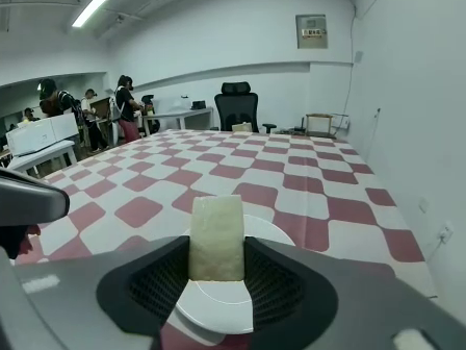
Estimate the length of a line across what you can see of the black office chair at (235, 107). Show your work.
Actual size ≈ 47.3 cm
Opposite edges: (218, 108), (257, 106)
Apparent size = √((257 - 218)² + (108 - 106)²) = 39 px
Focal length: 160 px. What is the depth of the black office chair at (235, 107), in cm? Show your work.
Depth = focal length × actual size / apparent size = 160 × 47.3 / 39 = 194.1 cm
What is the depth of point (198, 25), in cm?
238.8
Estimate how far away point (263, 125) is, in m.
1.612
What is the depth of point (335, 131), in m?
2.101
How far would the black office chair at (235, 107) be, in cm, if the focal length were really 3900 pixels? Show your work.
Depth = focal length × actual size / apparent size = 3900 × 47.3 / 39 = 4730.0 cm
